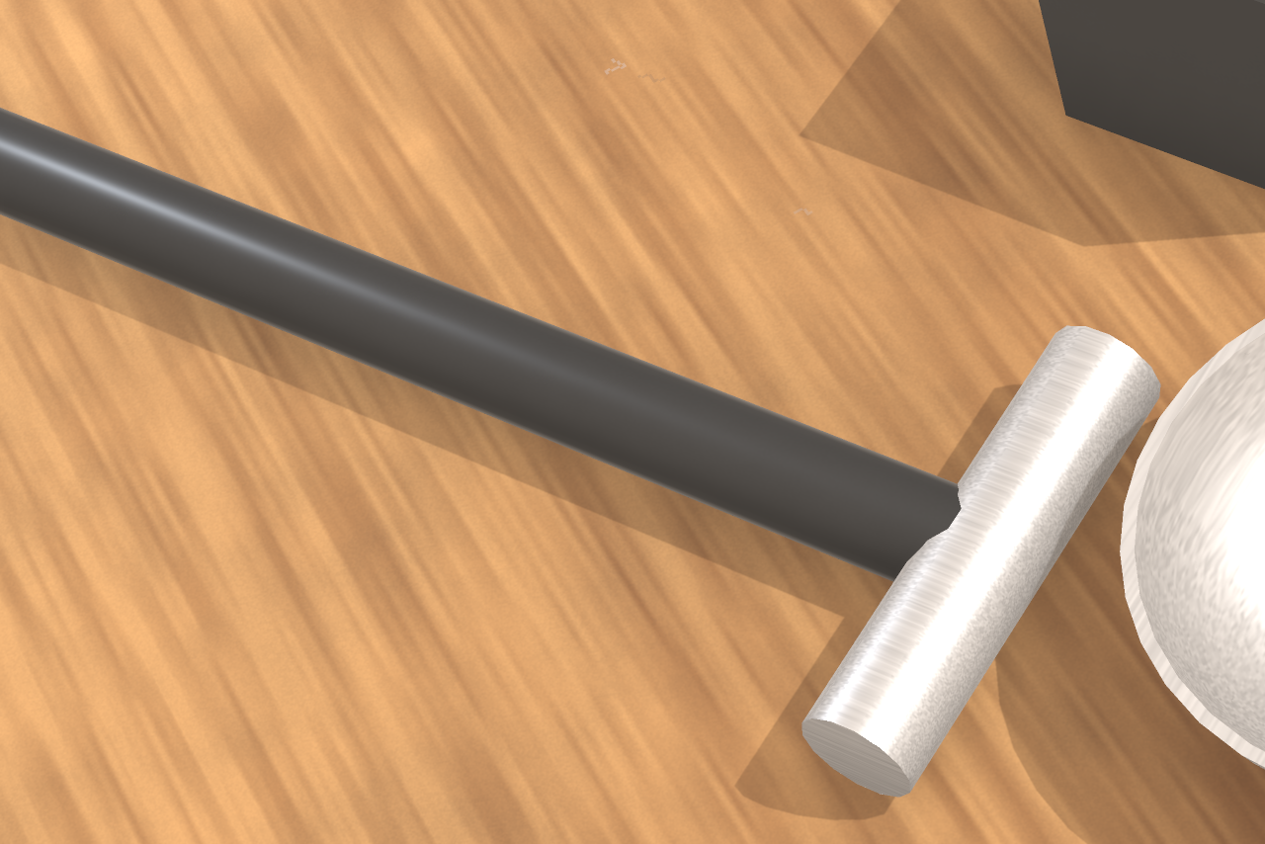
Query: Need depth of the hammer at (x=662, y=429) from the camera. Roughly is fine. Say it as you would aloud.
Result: eighty-seven centimetres
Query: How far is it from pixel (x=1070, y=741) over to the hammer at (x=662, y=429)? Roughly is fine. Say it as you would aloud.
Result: twelve centimetres
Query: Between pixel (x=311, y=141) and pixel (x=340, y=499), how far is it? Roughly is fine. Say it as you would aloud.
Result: eleven centimetres
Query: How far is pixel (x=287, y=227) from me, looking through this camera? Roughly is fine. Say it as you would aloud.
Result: ninety-three centimetres
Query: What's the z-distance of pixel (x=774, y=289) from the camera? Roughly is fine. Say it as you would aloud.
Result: ninety-one centimetres
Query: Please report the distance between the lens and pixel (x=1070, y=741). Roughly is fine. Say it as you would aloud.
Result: eighty-three centimetres
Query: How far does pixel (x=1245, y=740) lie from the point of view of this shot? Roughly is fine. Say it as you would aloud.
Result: seventy-eight centimetres
